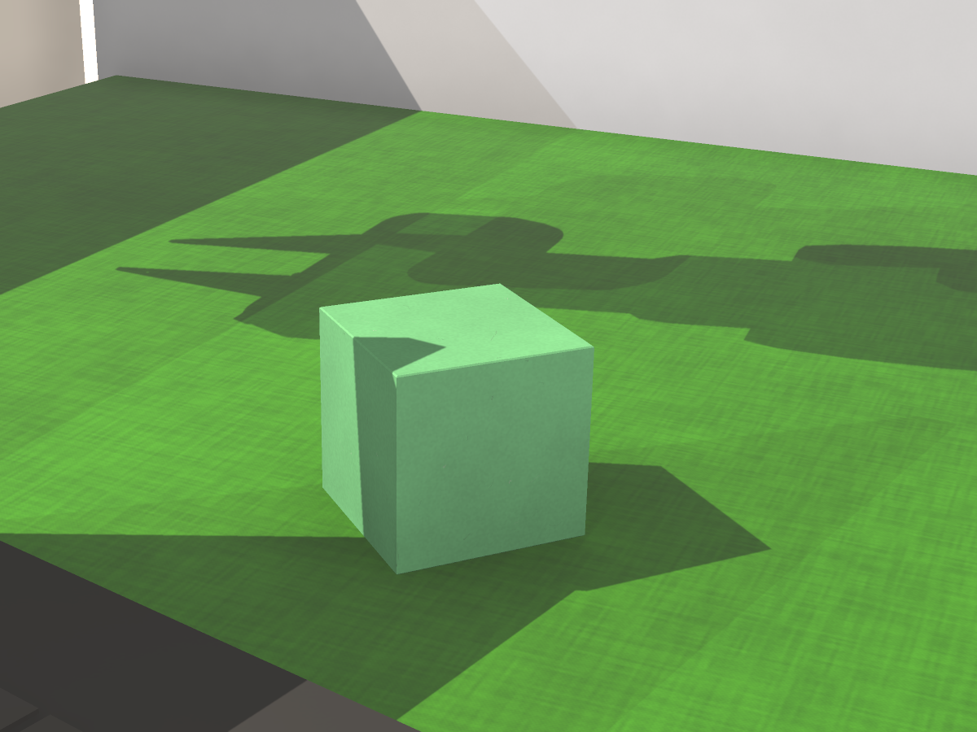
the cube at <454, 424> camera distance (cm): 33
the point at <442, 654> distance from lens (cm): 31
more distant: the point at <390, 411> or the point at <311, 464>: point at <311, 464>
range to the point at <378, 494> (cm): 34
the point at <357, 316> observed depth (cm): 36
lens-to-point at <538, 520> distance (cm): 35
